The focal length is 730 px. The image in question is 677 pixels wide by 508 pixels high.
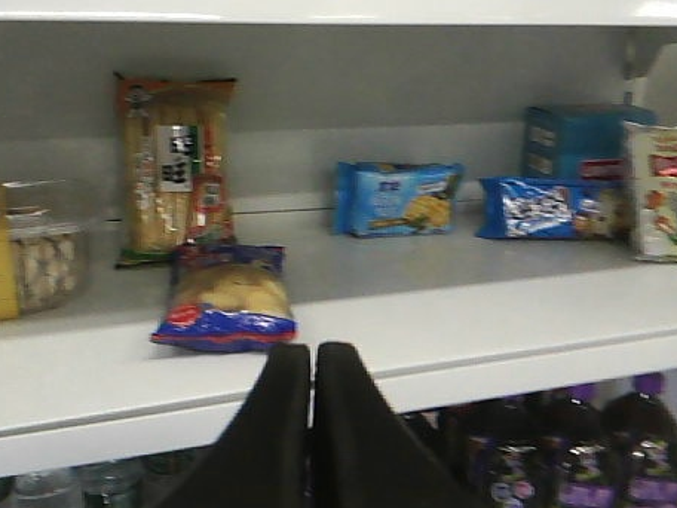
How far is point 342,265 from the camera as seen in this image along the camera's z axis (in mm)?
790

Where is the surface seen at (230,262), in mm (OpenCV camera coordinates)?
(-102, 8, 693)

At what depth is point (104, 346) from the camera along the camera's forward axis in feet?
1.98

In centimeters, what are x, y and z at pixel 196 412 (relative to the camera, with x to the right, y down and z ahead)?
(-10.2, 11.3, 52.9)

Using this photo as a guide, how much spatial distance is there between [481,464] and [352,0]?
52.4 centimetres

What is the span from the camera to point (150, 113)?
76.4 cm

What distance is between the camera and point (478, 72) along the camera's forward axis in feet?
3.08

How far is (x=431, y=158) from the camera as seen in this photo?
955mm

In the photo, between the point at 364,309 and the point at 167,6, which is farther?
the point at 364,309

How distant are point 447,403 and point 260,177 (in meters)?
0.39

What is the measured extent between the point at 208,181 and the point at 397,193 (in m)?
0.22

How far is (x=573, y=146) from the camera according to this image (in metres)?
0.92

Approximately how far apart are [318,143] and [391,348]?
354 mm

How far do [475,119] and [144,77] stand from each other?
1.418ft

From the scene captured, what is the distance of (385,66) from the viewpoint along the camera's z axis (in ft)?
2.92

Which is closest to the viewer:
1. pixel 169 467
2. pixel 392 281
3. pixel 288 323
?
pixel 288 323

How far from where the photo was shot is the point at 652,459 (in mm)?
790

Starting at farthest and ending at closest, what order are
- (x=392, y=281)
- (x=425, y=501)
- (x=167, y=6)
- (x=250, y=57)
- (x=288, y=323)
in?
(x=250, y=57)
(x=392, y=281)
(x=288, y=323)
(x=167, y=6)
(x=425, y=501)

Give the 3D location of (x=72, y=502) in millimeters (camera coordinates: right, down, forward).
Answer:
(-217, 202, 603)

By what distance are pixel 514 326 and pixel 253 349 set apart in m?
0.24

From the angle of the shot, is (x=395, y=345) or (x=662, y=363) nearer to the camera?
(x=395, y=345)

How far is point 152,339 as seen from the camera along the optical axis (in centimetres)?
57.1

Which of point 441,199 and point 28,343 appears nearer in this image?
point 28,343
